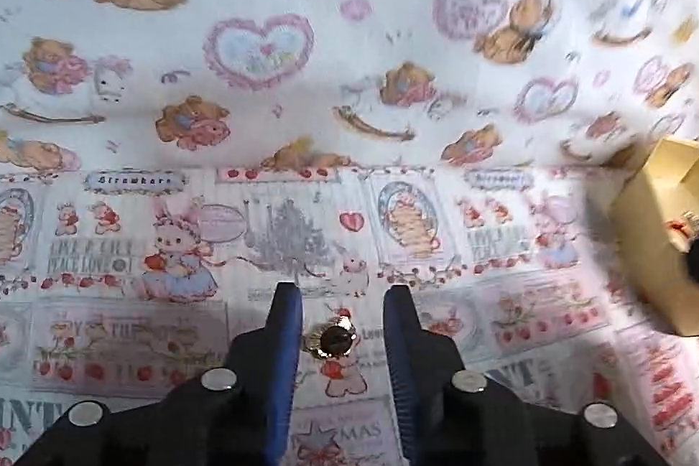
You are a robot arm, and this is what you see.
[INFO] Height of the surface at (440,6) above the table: 8.6 centimetres
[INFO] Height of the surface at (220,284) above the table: 0.0 centimetres
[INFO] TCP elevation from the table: 2.8 centimetres
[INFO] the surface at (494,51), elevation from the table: 7.1 centimetres
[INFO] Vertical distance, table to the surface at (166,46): 6.2 centimetres
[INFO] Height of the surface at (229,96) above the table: 4.1 centimetres
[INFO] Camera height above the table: 14.9 centimetres
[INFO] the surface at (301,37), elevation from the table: 6.7 centimetres
